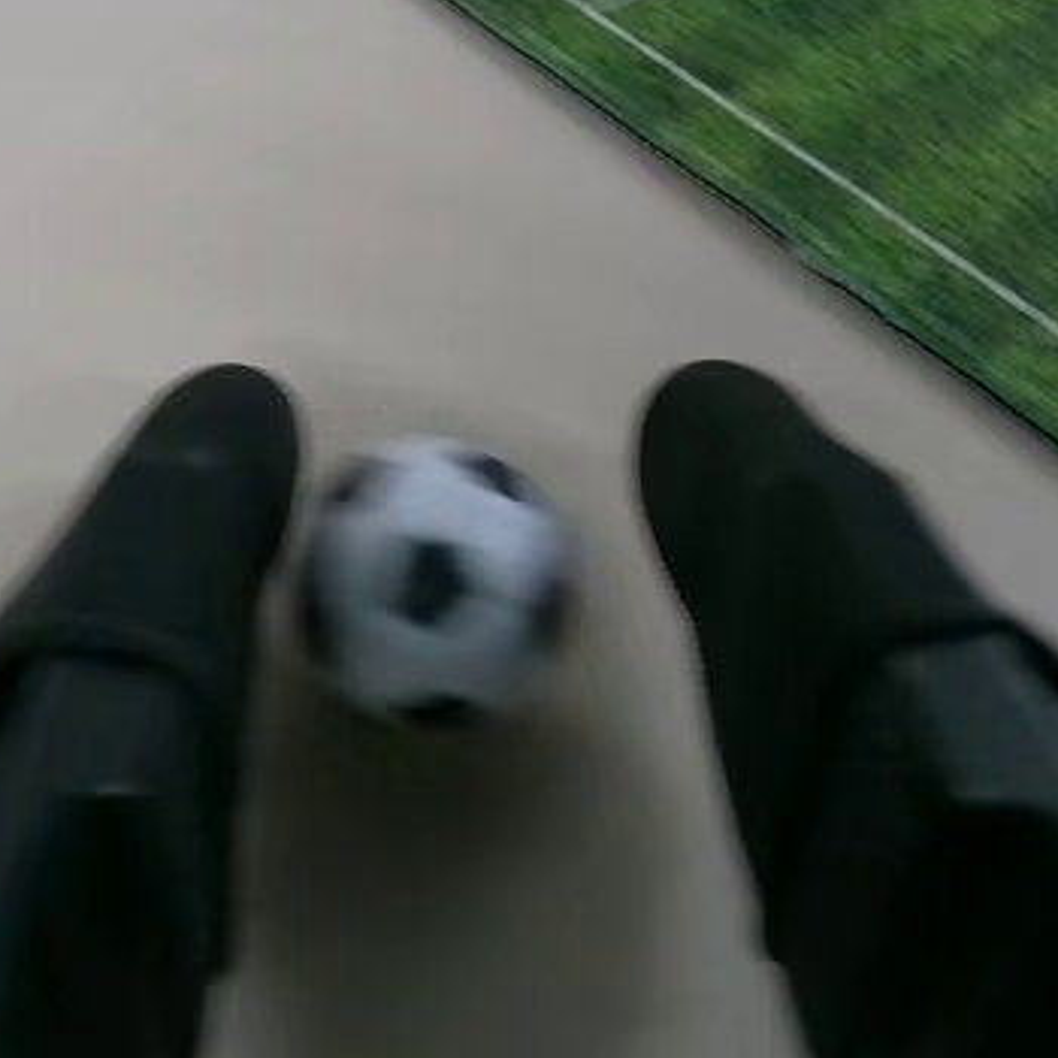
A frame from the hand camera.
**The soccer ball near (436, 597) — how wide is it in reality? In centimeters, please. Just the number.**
2.2

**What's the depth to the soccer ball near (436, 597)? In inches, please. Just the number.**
3.8

